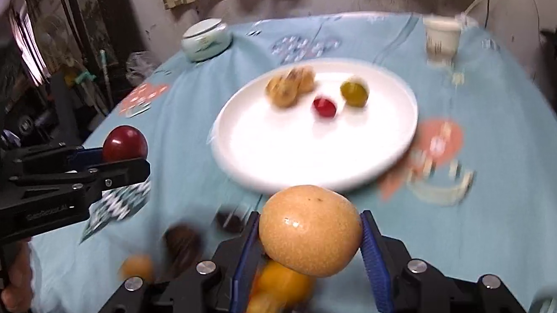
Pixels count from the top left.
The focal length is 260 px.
Would a 3.2 inches slot accommodate the tan fruit at (310, 229) widthwise?
[1] No [2] Yes
2
Compare the white oval plate with the blue cloth: which one is closer to the camera?
[1] the white oval plate [2] the blue cloth
2
Please determine how far apart the white oval plate at (268, 148) and the tan fruit at (310, 229) are.
[1] 16 inches [2] 30 inches [3] 9 inches [4] 5 inches
3
